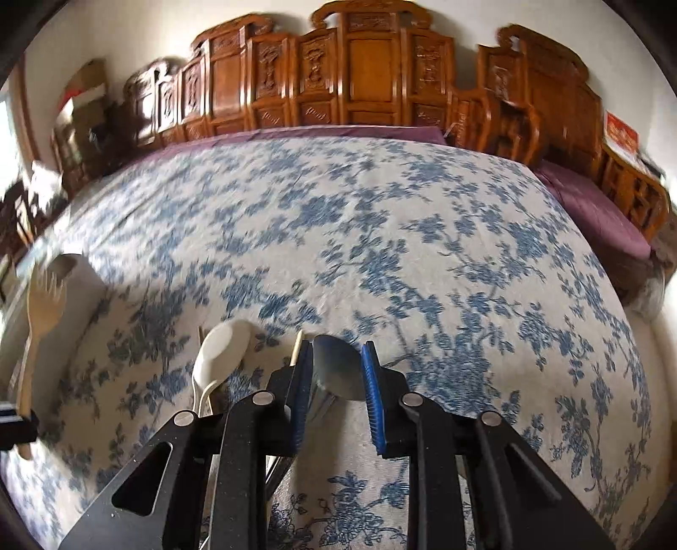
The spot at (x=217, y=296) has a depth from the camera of 19.1cm.
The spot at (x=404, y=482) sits 10.0cm from the camera.
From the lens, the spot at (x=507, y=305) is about 16.9cm away.
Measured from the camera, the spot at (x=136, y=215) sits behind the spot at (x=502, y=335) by 16.6cm.
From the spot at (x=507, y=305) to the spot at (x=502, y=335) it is 3.0cm.
